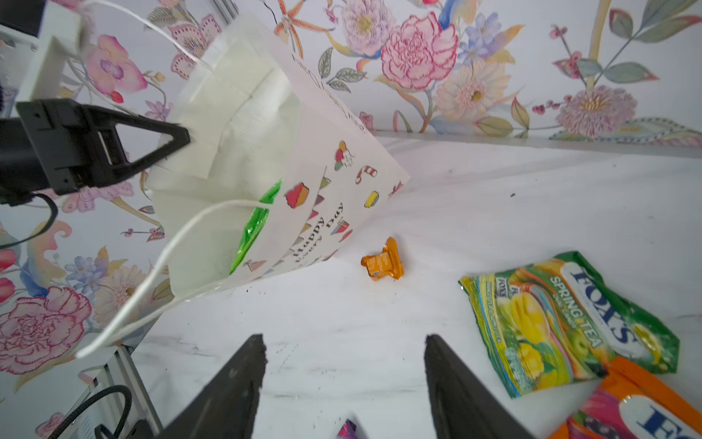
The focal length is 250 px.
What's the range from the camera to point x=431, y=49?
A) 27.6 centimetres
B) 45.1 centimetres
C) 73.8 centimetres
B)
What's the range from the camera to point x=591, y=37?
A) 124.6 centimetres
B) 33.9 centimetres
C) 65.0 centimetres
B)
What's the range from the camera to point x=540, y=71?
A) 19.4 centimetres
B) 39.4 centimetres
B)
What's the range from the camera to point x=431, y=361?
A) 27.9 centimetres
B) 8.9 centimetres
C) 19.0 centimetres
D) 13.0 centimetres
B)
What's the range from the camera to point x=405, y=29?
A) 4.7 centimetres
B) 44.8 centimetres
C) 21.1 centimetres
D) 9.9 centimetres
B)
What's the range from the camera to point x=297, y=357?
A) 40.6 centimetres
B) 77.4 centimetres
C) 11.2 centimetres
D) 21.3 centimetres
A)
